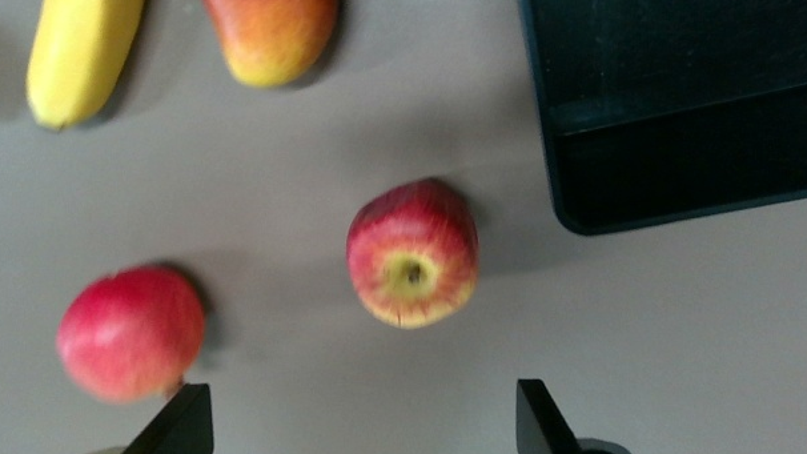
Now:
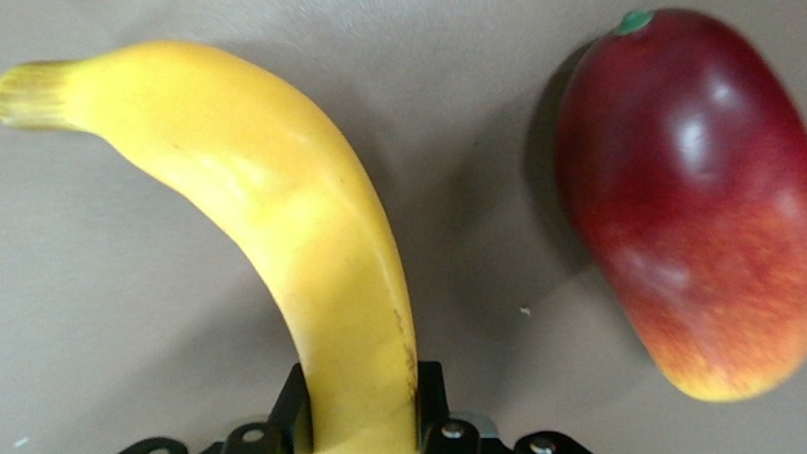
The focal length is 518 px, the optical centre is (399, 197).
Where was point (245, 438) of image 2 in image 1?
on the gripper
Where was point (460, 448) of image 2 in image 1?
on the gripper
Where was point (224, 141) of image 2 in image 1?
out of view
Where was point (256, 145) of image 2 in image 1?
out of view
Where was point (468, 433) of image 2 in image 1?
on the gripper
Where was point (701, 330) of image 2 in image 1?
out of view
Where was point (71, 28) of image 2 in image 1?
out of view
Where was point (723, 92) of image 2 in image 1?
out of view
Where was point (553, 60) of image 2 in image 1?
out of view
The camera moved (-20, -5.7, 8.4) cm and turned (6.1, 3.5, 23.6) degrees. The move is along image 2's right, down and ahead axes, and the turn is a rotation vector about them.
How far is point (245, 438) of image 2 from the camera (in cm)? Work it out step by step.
Same point in image 1: it moves with the camera, so can't triangulate
Depth: about 11.6 cm
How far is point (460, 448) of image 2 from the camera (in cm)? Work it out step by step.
Same point in image 1: it moves with the camera, so can't triangulate
Depth: about 11.1 cm
